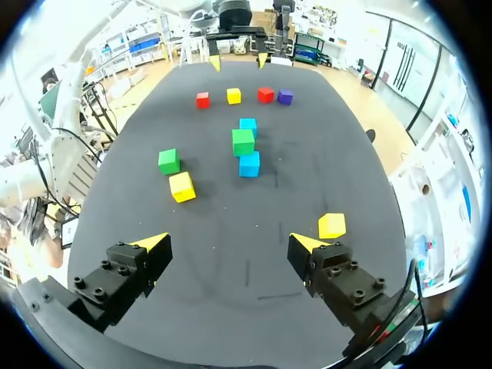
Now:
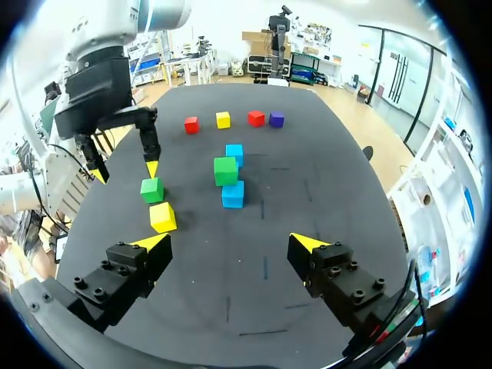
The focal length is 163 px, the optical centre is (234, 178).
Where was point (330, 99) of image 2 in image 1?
[335, 81]
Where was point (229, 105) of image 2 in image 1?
[238, 82]
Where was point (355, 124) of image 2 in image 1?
[358, 108]
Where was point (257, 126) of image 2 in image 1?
[266, 102]
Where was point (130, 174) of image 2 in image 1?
[143, 148]
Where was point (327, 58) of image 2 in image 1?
[331, 40]
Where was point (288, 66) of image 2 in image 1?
[292, 46]
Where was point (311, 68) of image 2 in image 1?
[315, 48]
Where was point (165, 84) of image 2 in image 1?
[166, 63]
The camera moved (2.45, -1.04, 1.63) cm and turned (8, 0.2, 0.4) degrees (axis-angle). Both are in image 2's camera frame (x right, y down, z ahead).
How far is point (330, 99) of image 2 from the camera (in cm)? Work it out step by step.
In image 1: (335, 81)
Lens distortion: too large to triangulate
Depth by eye ≈ 271.7 cm
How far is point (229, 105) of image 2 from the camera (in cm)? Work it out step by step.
In image 1: (238, 82)
Lens distortion: too large to triangulate
Depth by eye ≈ 47.7 cm
